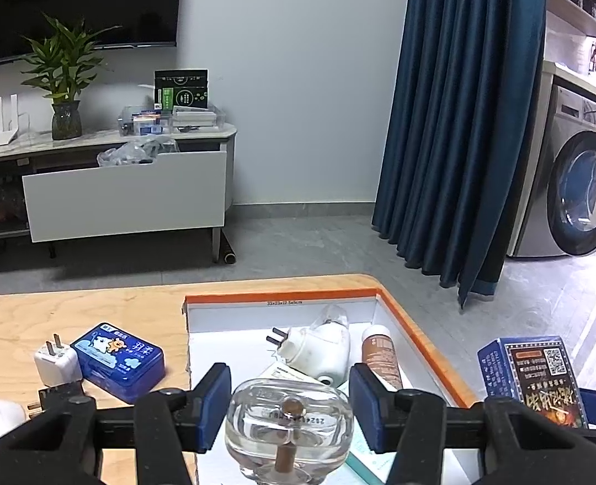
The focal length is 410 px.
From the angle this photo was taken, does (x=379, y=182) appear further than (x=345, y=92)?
Yes

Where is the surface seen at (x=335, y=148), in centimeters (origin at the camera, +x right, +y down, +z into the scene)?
(16.4, -40.9, 176.3)

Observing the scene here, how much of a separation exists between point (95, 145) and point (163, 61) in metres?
0.491

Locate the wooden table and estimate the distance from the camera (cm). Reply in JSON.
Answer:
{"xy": [11, 326], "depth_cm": 41.5}

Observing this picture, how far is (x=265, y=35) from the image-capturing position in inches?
56.96

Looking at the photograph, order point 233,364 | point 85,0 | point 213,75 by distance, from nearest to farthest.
point 233,364 < point 85,0 < point 213,75

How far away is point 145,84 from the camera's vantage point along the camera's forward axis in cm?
140.4

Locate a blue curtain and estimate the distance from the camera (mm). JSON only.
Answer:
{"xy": [469, 94], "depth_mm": 1204}

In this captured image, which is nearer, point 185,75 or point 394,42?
point 185,75

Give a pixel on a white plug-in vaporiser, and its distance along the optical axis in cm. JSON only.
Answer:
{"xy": [320, 346], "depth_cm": 37.1}

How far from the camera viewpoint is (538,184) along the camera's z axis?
1.552 meters

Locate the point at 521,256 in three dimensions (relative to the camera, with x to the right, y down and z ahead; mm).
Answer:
(1024, 44, 1694)

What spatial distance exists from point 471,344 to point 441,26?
1082mm

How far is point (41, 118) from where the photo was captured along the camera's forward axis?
4.215 ft

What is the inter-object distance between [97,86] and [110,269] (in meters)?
0.693

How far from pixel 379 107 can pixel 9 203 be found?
4.939 feet

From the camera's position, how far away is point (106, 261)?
4.424 feet

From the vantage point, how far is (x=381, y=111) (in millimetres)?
1731

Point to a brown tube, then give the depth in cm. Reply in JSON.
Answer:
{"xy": [381, 351], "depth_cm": 40.6}

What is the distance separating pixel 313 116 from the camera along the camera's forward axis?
1.662m

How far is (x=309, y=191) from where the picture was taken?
1.824 metres

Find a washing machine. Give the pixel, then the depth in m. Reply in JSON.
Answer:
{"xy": [574, 188], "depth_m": 1.437}

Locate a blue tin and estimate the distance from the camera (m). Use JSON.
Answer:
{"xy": [118, 362], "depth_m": 0.347}
